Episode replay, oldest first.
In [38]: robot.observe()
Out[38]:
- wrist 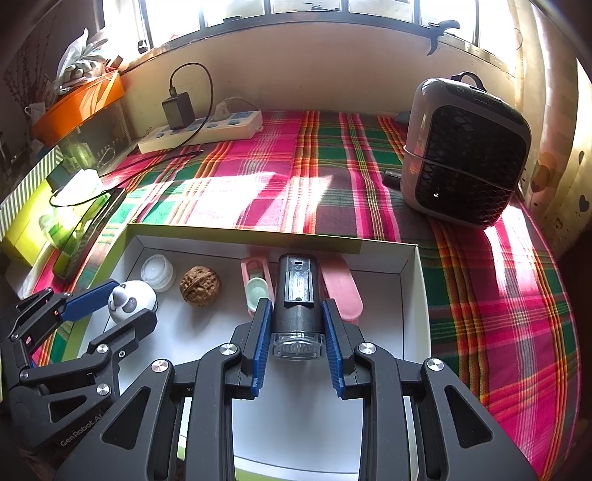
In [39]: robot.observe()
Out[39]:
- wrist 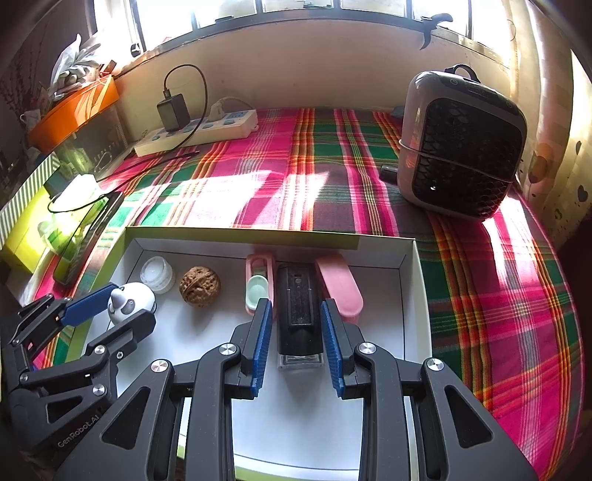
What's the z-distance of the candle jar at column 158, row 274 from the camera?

about 15.3 centimeters

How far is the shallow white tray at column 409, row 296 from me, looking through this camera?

about 13.1 centimeters

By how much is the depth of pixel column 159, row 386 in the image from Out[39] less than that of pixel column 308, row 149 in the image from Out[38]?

23.6 centimeters

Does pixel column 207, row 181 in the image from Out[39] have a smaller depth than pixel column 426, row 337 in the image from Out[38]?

no

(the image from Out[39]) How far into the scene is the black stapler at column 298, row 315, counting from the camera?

about 12.4 centimeters

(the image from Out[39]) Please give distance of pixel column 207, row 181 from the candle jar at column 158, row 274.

about 14.4 centimeters

